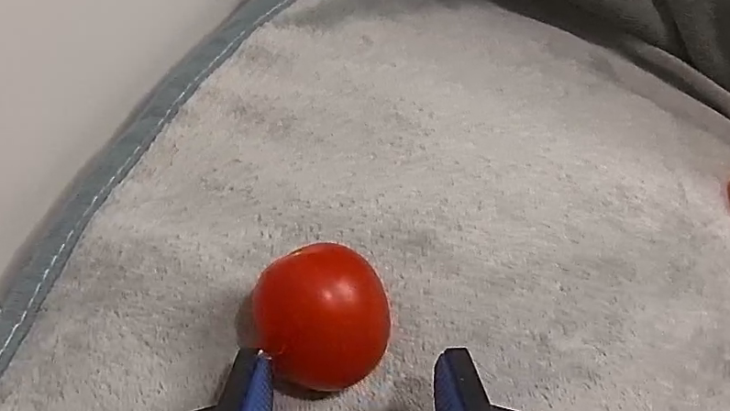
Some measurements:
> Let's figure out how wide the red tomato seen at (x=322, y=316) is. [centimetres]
2.9 cm
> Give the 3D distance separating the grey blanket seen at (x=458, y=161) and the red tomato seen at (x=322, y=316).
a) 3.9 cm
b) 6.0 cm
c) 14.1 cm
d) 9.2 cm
d
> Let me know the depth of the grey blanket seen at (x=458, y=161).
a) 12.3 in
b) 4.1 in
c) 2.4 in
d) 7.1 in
d
